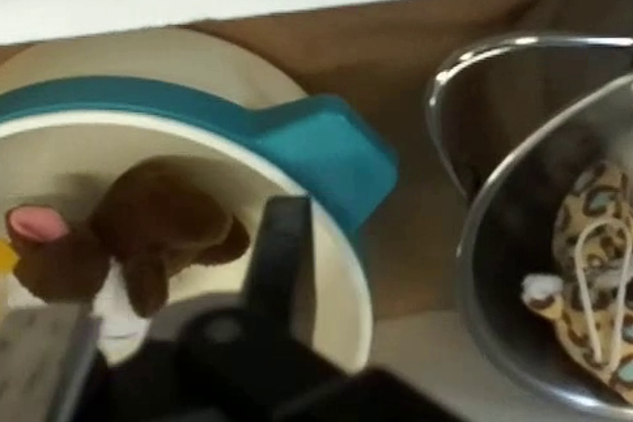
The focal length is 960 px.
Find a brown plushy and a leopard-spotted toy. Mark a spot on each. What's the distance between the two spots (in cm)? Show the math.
Brown plushy: at (162, 227), depth ≈ 25.2 cm
Leopard-spotted toy: at (621, 354), depth ≈ 25.1 cm
Offset in the image plane ≈ 12.5 cm
Depth offset = 25.2 - 25.1 = 0.1 cm
Distance = √(offset in the image plane² + depth offset²) = √(12.5² + 0.1²) = 12.5 cm
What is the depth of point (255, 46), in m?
0.27
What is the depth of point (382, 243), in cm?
30.1
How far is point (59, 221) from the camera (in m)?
0.25
